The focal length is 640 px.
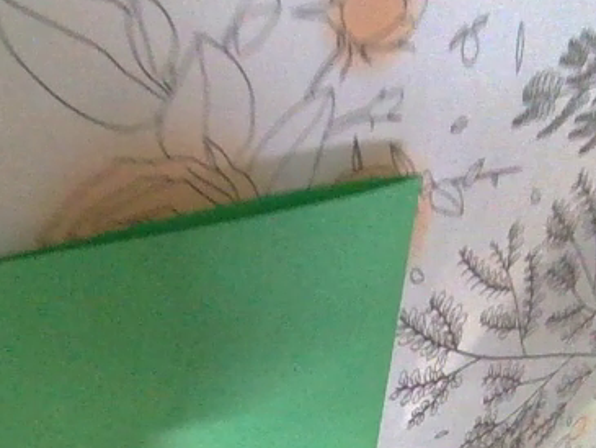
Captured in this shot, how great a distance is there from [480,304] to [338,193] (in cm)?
5.8

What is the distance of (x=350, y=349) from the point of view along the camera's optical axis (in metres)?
0.121

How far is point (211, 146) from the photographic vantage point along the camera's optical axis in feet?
0.297

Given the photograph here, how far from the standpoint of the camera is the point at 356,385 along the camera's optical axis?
0.126 metres

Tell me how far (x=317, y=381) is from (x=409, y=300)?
27 millimetres

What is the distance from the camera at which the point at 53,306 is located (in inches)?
3.14

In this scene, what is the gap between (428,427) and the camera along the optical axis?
0.154m

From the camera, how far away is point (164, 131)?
0.085 meters

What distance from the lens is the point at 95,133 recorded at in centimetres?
7.9

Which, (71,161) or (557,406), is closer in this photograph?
(71,161)

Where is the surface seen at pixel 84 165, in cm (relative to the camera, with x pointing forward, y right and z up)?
(7.9, -2.7, 0.7)

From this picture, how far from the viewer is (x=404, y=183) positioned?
117 millimetres

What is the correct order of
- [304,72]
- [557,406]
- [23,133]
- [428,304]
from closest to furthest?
1. [23,133]
2. [304,72]
3. [428,304]
4. [557,406]

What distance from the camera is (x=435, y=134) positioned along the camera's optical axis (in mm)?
121

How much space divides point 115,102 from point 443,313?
0.090m

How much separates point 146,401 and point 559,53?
0.106 meters

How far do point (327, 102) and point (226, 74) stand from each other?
2.0 centimetres

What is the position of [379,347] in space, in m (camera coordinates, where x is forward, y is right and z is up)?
(0.127, 0.016, -0.024)

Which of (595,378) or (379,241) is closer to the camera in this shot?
(379,241)

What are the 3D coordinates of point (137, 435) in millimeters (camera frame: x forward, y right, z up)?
(95, -25, -33)

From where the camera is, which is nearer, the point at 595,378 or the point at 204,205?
the point at 204,205

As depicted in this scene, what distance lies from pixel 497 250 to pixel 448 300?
16 millimetres

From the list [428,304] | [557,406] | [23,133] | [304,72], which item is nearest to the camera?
[23,133]
